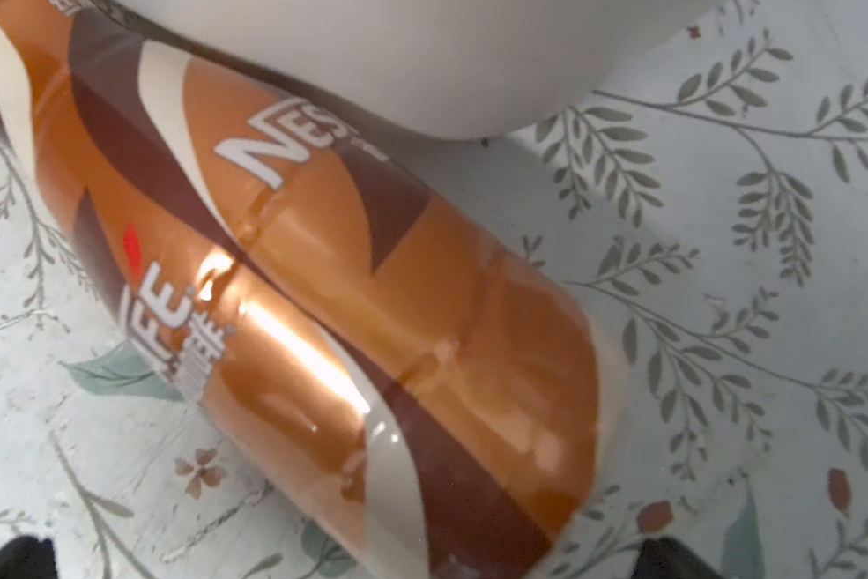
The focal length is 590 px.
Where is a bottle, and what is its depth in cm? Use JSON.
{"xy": [409, 379], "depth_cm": 8.7}
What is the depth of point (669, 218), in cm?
16.0
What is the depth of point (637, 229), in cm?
15.9
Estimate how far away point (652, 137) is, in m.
0.164
